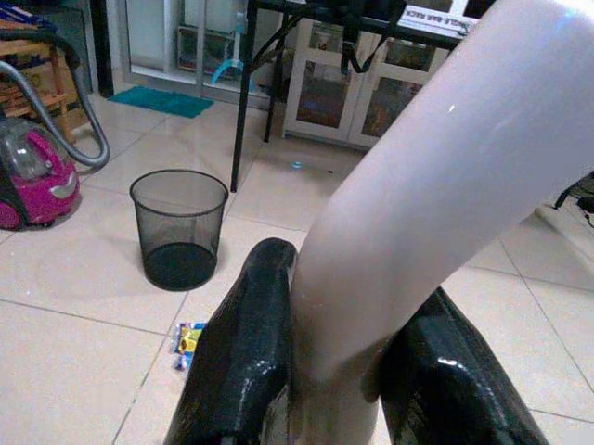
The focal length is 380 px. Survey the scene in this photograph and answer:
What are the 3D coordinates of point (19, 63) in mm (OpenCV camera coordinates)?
(-798, -442, 1087)

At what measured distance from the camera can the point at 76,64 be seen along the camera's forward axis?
121.2cm

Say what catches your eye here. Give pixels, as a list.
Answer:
- dustpan handle (437, 176)

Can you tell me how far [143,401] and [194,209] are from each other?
0.473 metres

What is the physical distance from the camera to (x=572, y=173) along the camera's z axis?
0.062 meters

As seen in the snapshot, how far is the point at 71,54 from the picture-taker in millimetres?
1178

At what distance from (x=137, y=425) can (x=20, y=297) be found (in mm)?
419

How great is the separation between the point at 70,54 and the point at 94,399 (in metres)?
1.026

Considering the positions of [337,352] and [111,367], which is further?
[111,367]

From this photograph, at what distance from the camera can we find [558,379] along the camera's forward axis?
885mm

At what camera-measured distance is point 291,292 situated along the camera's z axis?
0.068 m

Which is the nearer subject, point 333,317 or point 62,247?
point 333,317

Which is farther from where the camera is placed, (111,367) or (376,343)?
(111,367)

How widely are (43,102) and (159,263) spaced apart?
677 millimetres

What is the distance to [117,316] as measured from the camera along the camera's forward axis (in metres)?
0.831

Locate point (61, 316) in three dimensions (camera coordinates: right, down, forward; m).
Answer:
(-0.506, 0.214, 0.810)

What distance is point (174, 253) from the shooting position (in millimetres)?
871

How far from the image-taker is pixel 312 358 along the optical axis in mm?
66
